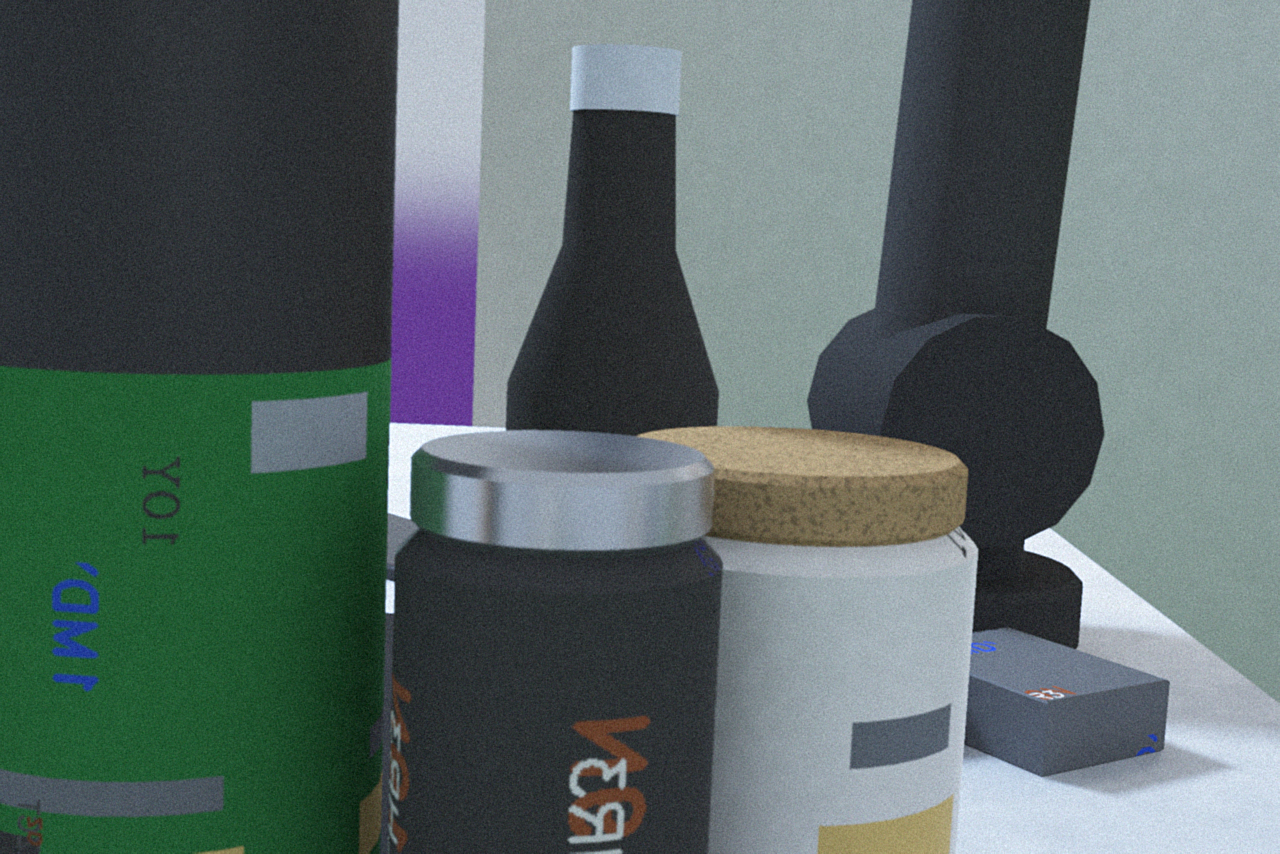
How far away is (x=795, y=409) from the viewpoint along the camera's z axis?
454.8 cm

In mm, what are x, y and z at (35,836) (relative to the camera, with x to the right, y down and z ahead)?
(-110, 74, 288)

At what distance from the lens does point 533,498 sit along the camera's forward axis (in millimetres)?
270

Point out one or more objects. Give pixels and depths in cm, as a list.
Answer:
- box [1058, 705]: 54.9 cm

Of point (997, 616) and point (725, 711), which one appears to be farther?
point (997, 616)

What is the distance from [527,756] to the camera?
273mm

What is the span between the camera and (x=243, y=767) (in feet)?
0.96

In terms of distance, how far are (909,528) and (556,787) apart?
0.327ft

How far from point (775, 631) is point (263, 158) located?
13.7cm

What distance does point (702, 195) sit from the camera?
4.82 meters

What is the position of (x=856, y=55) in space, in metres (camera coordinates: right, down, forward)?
(0.587, -1.007, 4.298)

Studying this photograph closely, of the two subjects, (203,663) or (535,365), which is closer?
(203,663)

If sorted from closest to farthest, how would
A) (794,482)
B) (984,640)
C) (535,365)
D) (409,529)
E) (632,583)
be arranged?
(632,583), (794,482), (535,365), (984,640), (409,529)

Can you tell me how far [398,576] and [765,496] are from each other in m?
0.08

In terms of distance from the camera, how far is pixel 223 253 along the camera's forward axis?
0.28m

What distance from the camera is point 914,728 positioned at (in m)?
0.34

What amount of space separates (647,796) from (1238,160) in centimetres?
348.1

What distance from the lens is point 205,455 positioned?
0.28m
